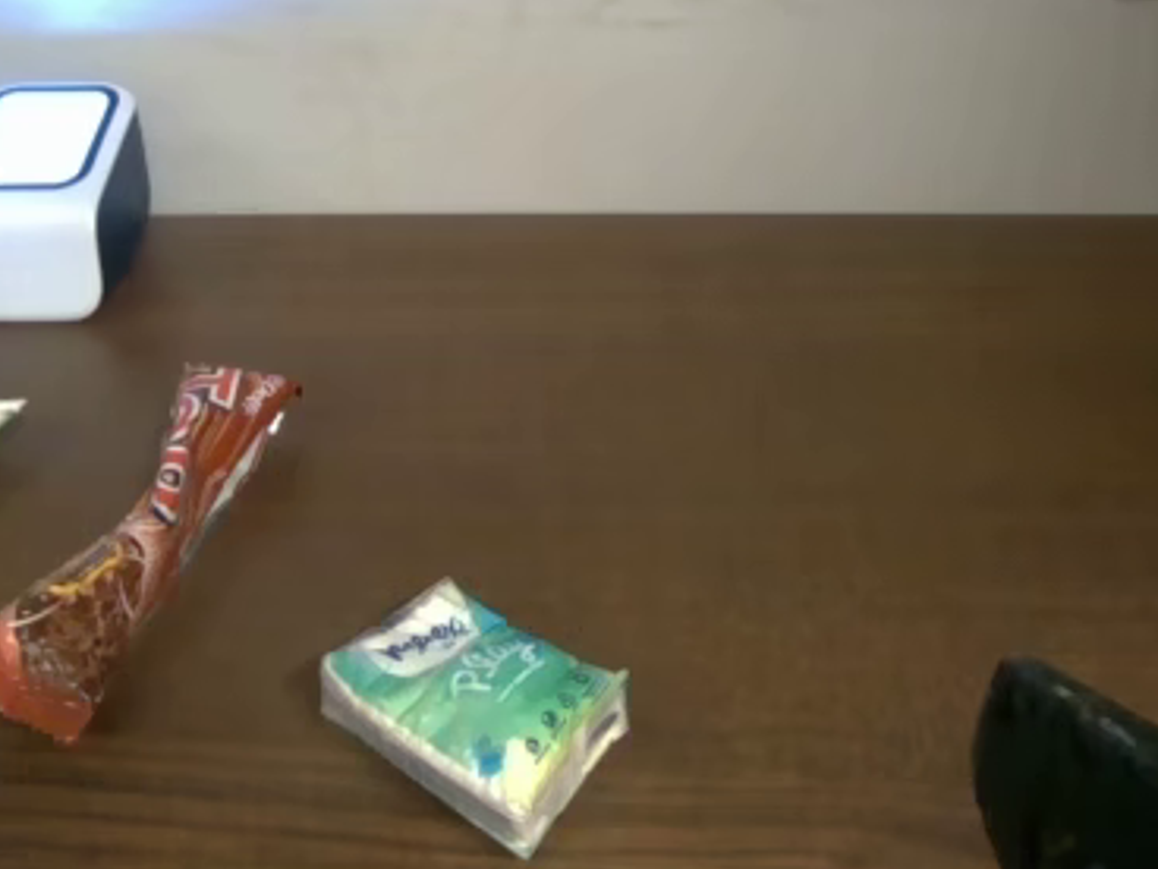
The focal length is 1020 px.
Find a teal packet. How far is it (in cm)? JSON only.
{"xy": [492, 713], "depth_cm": 26.9}
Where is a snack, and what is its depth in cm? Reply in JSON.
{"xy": [45, 653], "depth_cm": 30.5}
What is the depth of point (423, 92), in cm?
60.7
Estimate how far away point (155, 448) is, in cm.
43.1
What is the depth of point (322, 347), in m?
0.502
